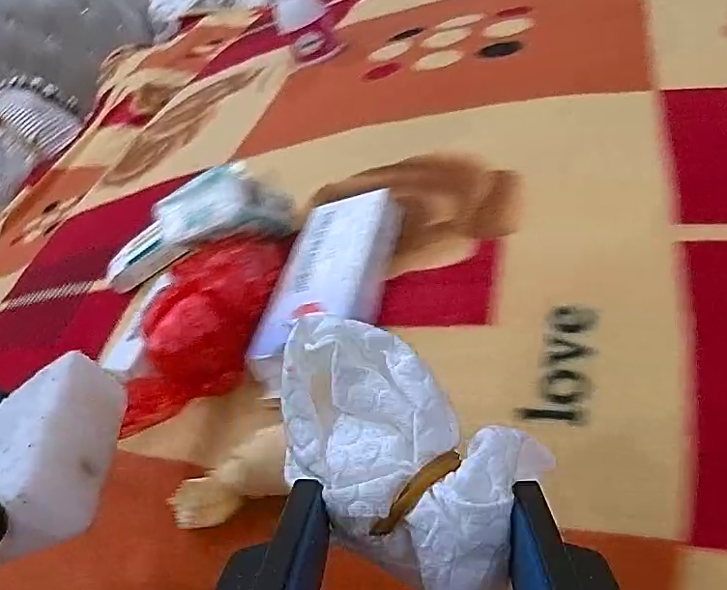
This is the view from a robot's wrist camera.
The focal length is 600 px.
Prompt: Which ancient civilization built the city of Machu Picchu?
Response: The Inca civilization built Machu Picchu in the 15th century.

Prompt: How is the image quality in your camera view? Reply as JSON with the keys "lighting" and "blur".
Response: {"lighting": "bright enough to see clearly", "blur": "noticeable, especially on the items beyond the gripper"}

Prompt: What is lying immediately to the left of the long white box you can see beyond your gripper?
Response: A crumpled red plastic-looking item.

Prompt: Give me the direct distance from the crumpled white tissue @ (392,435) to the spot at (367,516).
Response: about 0.7 in

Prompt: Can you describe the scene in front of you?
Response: My gripper is holding a crumpled white tissue-like bundle with a brownish band around it, above a patterned cloth in orange, dark red and cream. Beyond it lie a few light-coloured boxes, a crumpled red plastic-looking item and a pale beige object. A white block is at the left edge, and something white and pink is at the top.

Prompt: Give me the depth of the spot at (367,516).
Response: about 4.4 in

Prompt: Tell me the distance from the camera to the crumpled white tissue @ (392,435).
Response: about 4.7 in

